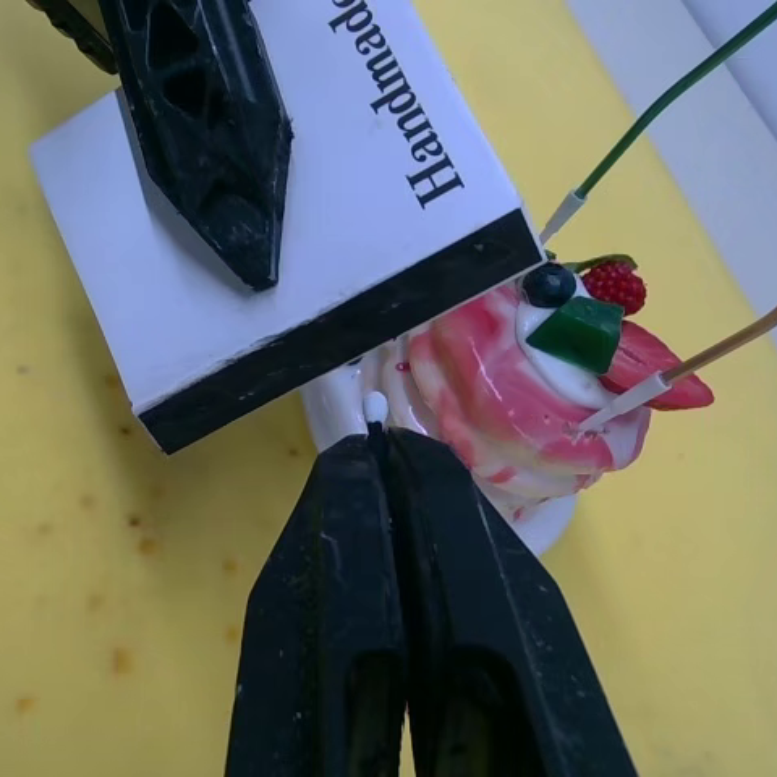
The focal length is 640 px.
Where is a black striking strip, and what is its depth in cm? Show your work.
Location: (478, 263)
Edge pixels: (152, 435), (531, 234)
Size in the image = sqrt((531 - 152)^2 + (435 - 234)^2) = 429 px
Physical size: about 8.2 cm
Distance = focal length * physical size / size in the image = 640 * 8.2 / 429 = 12.2 cm
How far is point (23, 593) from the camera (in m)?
0.16
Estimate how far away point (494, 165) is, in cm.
11.1
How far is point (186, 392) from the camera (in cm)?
12.3
